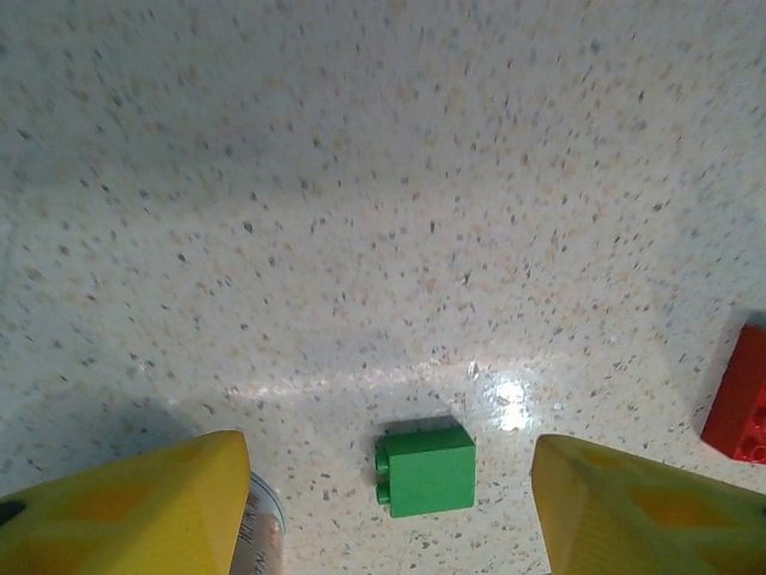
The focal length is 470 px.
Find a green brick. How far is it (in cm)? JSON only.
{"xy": [426, 471], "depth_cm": 20.0}
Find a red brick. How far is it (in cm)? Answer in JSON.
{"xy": [739, 397], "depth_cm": 22.5}
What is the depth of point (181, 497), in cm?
6.6
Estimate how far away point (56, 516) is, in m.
0.061
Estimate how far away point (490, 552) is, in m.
0.234
